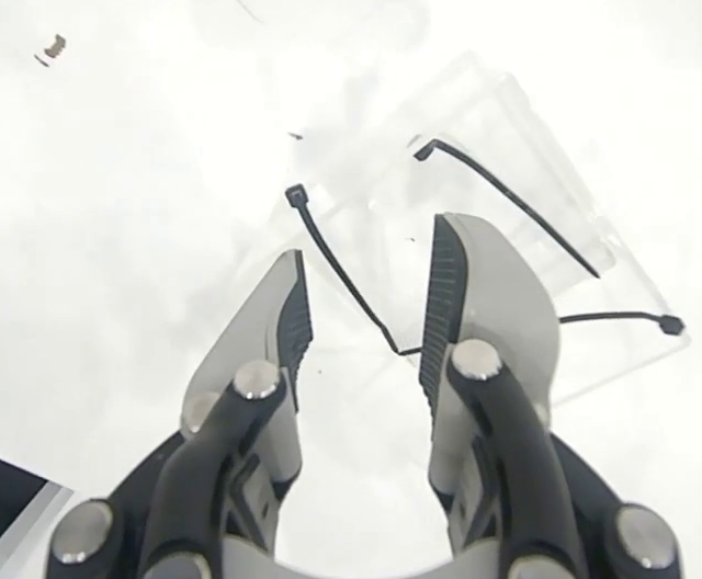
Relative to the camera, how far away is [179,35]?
14.0cm

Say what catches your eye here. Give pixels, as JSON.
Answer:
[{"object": "clear tray", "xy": [502, 110]}]

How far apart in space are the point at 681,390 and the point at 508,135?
5.18 inches

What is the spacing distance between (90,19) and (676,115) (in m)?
0.177

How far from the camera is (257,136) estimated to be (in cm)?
15.5

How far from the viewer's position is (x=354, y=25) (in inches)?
5.28

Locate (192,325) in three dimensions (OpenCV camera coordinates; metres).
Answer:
(-0.063, 0.013, 0.199)

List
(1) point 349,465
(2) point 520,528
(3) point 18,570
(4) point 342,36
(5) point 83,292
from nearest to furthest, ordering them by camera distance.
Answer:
(2) point 520,528
(4) point 342,36
(5) point 83,292
(1) point 349,465
(3) point 18,570

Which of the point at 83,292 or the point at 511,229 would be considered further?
the point at 83,292

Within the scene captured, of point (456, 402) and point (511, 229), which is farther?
point (511, 229)

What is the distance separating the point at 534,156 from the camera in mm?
150

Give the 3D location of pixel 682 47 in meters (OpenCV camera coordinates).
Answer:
(0.095, -0.069, 0.129)

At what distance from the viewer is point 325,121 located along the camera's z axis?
15.0cm

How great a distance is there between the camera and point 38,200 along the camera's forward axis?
0.174 metres

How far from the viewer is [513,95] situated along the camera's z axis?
0.141 m

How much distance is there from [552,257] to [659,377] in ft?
0.243

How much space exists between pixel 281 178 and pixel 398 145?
0.040 m

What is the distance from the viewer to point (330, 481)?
0.244 metres
